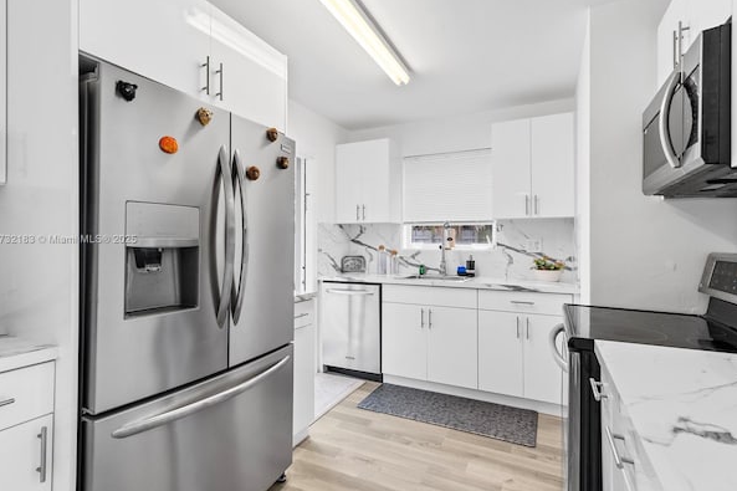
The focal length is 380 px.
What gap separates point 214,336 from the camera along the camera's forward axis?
1.54 meters

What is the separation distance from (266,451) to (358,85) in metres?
2.54

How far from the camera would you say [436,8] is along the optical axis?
2.00 meters

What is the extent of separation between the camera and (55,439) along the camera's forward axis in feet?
3.92

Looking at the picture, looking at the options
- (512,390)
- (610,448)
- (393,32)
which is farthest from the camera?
(512,390)

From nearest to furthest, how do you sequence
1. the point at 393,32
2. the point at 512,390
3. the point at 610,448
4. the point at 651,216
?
1. the point at 610,448
2. the point at 651,216
3. the point at 393,32
4. the point at 512,390

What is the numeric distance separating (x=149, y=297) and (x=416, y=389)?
2.45 m

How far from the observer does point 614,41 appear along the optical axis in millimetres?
1945

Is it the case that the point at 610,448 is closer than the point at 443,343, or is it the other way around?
the point at 610,448

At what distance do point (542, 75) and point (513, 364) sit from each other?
7.13 feet

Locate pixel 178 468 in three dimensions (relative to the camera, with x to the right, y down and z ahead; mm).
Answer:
(-689, 806, 1421)

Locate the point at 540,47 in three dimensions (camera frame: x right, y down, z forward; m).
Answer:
(1.10, -1.26, 2.41)

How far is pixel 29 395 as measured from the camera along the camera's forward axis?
115 centimetres

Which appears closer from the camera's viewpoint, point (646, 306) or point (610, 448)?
point (610, 448)

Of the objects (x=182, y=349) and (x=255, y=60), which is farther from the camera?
(x=255, y=60)

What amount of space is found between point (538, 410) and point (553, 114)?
2348mm

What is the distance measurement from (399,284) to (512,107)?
1918 millimetres

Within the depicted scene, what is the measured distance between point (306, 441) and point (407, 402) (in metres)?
0.91

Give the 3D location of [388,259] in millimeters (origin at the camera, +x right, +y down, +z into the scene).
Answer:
(211, 141, 4023)

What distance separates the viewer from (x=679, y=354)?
113 centimetres

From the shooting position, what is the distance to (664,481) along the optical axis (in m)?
0.51

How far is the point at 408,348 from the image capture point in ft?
10.8

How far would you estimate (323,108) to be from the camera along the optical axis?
3569 mm
